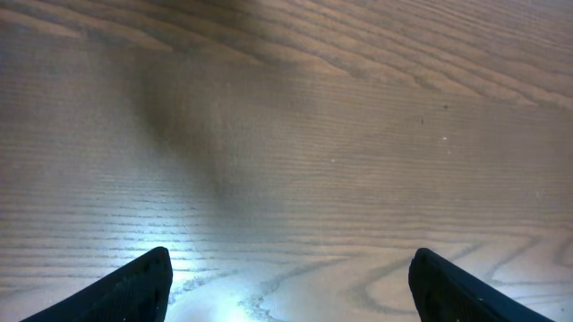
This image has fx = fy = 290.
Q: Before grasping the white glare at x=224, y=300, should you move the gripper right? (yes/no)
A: no
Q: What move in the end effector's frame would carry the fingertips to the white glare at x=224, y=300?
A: left: 5.6 cm, then down: 14.9 cm, then forward: 10.4 cm
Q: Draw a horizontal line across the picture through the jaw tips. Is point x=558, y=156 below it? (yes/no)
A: no
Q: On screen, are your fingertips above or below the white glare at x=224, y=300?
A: above
